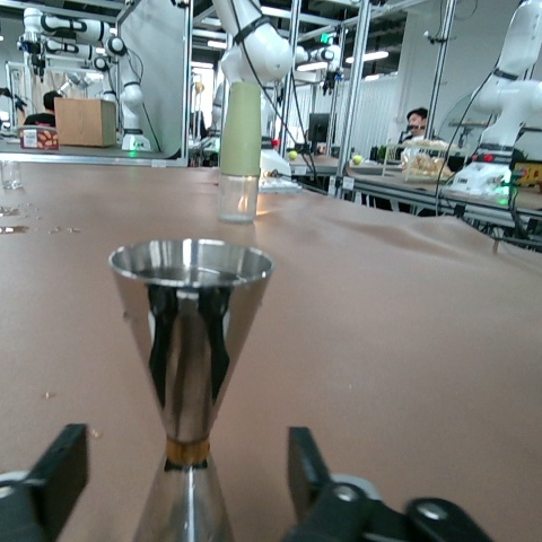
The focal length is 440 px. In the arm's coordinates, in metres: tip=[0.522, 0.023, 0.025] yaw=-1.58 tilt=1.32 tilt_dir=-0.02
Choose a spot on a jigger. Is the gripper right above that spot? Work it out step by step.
Jigger: at (191, 293)
Where the gripper would land: (189, 447)
Gap right in the image ≈ 0.001 m
Gap up in the image ≈ -0.020 m, after correcting for the viewing angle (in raw pixels, the point is above the landing spot)
Image right, in the arm's axes = (cos(yaw), sin(yaw)) = (cos(-1.58), sin(-1.58)) = (-0.009, -1.000)
Image up, in the arm's axes = (-sin(yaw), cos(yaw)) = (1.000, -0.009)
Move = gap right × image right + gap up × image up = 0.001 × (-0.009, -1.000) + (-0.020) × (1.000, -0.009) = (-0.020, -0.001) m
Target = tip + move = (0.522, 0.023) + (-0.020, -0.001) = (0.502, 0.022) m
Distance to move = √((-0.020)² + (-0.001)²) = 0.02002 m
Lined up (within 0.02 m)? 0.02002 ≥ 0.02, so no
